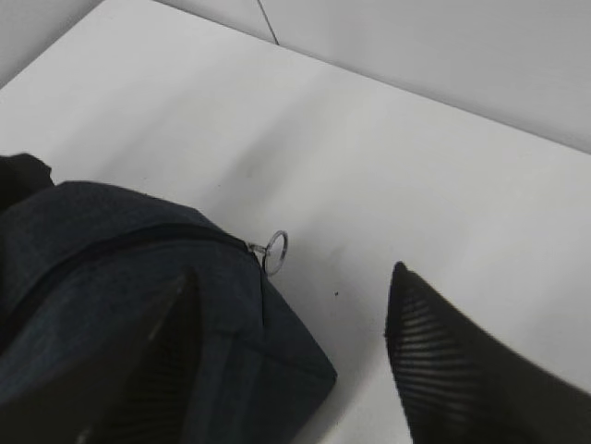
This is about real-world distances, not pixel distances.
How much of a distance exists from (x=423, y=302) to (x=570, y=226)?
243 mm

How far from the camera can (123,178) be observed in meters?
0.48

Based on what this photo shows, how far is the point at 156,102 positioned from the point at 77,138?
111mm

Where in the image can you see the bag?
(111, 277)

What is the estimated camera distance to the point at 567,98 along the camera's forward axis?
11.45 inches

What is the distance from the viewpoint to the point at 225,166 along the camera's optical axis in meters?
0.43

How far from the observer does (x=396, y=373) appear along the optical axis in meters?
0.11

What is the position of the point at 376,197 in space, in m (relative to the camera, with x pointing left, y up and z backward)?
(-0.062, 0.006, -0.355)

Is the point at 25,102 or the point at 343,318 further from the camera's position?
the point at 25,102

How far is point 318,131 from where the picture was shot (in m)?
0.42

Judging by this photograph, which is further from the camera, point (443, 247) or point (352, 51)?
point (352, 51)

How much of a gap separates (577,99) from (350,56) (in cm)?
20.9

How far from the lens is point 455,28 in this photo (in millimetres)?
311

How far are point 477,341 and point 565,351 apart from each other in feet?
0.70

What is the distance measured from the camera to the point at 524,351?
0.857 feet

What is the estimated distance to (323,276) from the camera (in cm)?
33.3

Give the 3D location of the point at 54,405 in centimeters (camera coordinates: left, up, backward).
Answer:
(3.4, -2.8, -6.4)

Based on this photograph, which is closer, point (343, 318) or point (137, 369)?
point (137, 369)
